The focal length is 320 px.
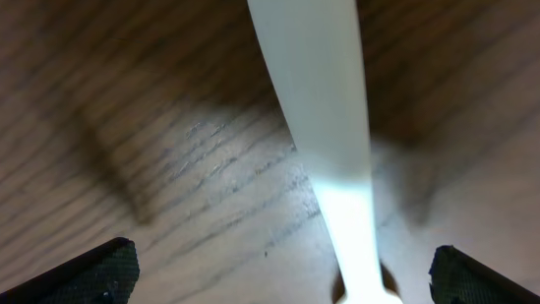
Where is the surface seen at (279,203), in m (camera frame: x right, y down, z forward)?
(0.003, 0.016, 0.099)

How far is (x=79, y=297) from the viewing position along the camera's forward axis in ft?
0.242

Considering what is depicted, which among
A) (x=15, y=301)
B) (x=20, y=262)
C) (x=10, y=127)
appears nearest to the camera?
(x=15, y=301)

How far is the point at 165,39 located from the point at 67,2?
2.3cm

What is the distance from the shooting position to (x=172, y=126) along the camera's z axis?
0.288 feet

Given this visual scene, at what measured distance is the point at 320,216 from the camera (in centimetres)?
10.1

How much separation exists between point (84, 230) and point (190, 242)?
3.5 centimetres

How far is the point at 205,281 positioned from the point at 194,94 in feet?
0.234

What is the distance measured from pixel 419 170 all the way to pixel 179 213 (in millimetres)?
74

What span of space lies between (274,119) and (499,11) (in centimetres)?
5.8

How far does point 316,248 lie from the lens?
0.107m

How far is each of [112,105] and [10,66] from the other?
0.026 m

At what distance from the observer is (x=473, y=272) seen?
0.074m

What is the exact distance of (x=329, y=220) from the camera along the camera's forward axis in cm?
9.7

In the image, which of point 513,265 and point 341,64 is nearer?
point 341,64

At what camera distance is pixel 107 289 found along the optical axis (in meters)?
0.085

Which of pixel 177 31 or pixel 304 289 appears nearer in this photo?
pixel 177 31

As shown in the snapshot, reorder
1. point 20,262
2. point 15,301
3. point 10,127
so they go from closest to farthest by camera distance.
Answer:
point 15,301
point 10,127
point 20,262

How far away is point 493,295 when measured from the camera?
67 mm

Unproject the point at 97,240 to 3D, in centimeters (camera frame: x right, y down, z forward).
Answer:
(-5.8, 3.0, 11.0)

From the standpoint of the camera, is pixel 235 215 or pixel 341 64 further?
pixel 235 215

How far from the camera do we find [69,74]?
82mm

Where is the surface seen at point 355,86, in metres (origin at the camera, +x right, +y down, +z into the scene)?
(0.021, -0.016, 0.077)
